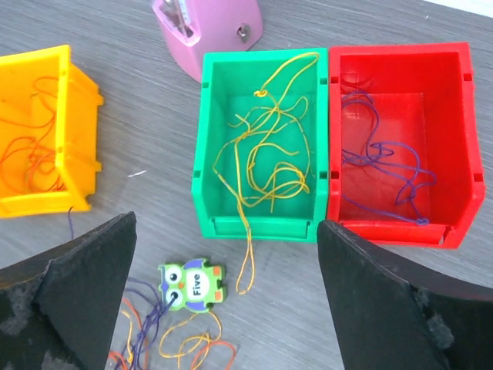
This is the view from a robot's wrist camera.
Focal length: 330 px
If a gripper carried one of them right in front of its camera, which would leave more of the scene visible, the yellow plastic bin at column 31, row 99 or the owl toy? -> The owl toy.
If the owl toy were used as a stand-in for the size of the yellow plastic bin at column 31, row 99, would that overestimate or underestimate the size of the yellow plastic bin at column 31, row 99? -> Underestimate.
